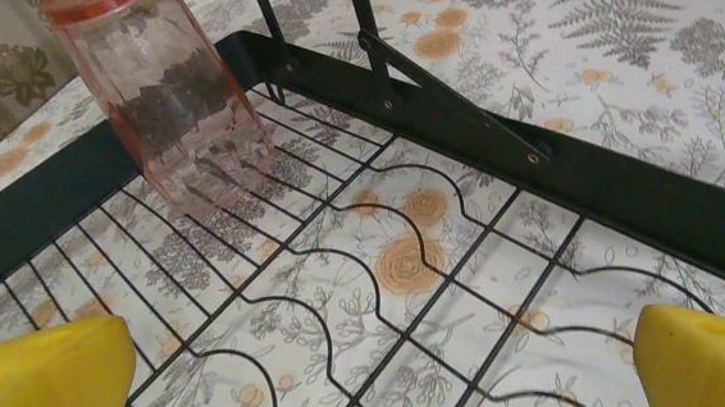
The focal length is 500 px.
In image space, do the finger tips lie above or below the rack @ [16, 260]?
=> Below.
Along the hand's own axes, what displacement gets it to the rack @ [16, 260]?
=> Left 23.5 centimeters; down 13.3 centimeters; forward 19.1 centimeters.
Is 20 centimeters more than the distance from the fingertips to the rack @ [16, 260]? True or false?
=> False.
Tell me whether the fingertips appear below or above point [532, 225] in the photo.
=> Below.
